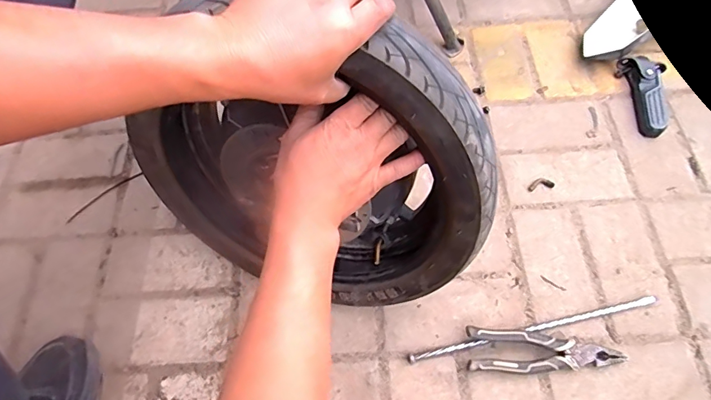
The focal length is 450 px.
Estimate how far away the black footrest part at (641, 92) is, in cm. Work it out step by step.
Opposite edges: (641, 55), (645, 137)
Real size across the view ≈ 13.8 cm
Size in pixels = √((645 - 641)² + (137 - 55)²) = 82 px
Depth = focal length × real size / size in pixels = 450 × 13.8 / 82 = 75.7 cm
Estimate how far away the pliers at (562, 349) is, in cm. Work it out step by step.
Opposite edges: (466, 327), (627, 359)
Real size across the view ≈ 20.9 cm
Size in pixels = √((627 - 466)² + (359 - 327)²) = 164 px
Depth = focal length × real size / size in pixels = 450 × 20.9 / 164 = 57.3 cm
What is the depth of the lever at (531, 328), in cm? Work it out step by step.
Opposite edges: (407, 360), (656, 298)
Real size across the view ≈ 33.8 cm
Size in pixels = √((656 - 407)² + (360 - 298)²) = 257 px
Depth = focal length × real size / size in pixels = 450 × 33.8 / 257 = 59.2 cm
